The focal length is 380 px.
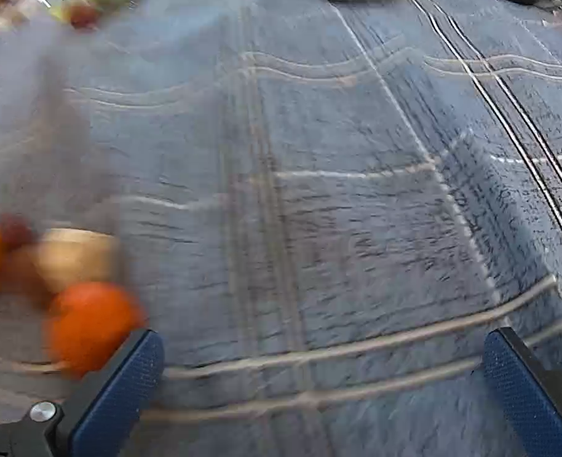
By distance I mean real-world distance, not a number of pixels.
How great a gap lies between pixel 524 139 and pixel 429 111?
0.176ft

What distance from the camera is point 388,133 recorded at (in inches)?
6.51

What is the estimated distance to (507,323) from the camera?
0.360 feet

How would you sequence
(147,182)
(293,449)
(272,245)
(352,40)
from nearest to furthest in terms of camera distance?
(293,449), (272,245), (147,182), (352,40)

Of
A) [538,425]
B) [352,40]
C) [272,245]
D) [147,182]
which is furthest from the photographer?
[352,40]

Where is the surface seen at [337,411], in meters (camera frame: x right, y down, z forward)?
(0.016, 0.056, 0.105)

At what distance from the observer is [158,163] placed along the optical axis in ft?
0.551

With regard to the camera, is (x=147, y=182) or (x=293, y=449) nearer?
(x=293, y=449)

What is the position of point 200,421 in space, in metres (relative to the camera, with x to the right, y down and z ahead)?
(-0.027, 0.061, 0.108)

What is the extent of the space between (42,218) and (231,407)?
0.439 feet

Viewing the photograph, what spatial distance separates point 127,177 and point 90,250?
1.64 inches

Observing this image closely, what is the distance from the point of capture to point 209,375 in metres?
0.116

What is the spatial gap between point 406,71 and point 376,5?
11.0cm

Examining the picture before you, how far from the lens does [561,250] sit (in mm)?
123

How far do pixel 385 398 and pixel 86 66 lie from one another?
0.257 m

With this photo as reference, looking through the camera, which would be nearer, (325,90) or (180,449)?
(180,449)

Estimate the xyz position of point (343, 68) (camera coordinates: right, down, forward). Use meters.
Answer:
(0.034, -0.090, 0.198)

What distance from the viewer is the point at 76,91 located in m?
0.196

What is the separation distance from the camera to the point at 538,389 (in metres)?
0.067

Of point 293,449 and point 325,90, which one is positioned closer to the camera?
point 293,449

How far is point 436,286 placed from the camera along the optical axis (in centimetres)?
12.2

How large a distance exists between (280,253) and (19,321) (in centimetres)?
12.1

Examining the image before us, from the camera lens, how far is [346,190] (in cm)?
14.9
